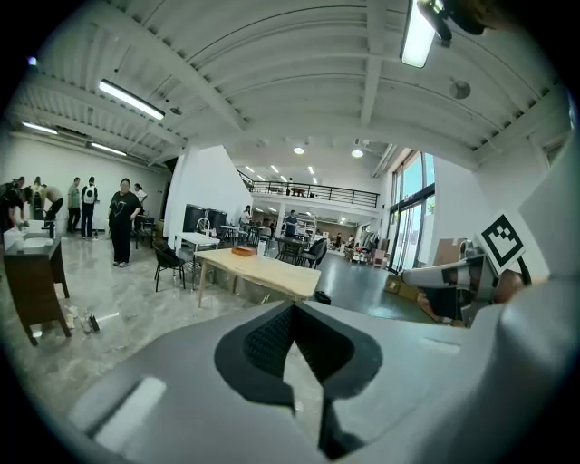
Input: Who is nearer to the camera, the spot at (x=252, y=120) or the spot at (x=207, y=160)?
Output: spot at (x=252, y=120)
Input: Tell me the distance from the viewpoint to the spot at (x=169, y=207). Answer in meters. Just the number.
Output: 2.9
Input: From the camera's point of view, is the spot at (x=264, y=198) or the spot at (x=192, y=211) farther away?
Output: spot at (x=264, y=198)
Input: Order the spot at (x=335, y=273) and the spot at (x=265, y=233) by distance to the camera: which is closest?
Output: spot at (x=335, y=273)
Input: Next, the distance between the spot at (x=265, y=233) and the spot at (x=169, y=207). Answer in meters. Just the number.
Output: 3.1
